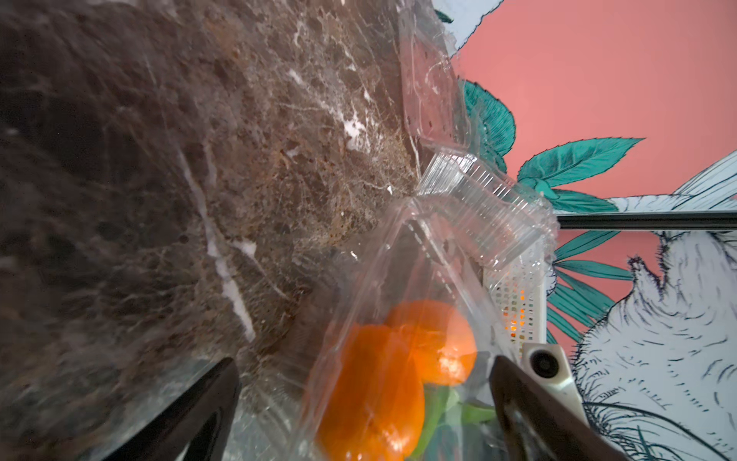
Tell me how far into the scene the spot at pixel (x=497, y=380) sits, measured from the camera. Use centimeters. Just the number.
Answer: 9.2
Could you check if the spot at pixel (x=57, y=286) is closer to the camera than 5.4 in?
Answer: yes
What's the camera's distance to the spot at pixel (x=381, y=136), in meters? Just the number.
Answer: 0.221
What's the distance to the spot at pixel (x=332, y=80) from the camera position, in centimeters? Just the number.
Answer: 17.2
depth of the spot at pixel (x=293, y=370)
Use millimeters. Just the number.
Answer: 143
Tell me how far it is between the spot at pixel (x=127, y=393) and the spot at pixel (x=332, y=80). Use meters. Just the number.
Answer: 0.176
